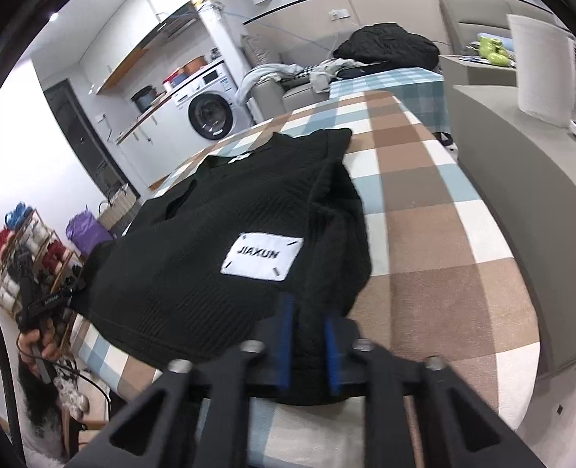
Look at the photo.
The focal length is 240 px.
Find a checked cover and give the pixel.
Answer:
<427, 216>
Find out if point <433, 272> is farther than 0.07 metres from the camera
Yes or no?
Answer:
yes
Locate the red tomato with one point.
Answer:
no red tomato in this image
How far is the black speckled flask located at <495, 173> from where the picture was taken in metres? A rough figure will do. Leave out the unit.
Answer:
not in frame
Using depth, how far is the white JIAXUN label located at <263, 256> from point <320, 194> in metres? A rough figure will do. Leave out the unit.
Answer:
0.07
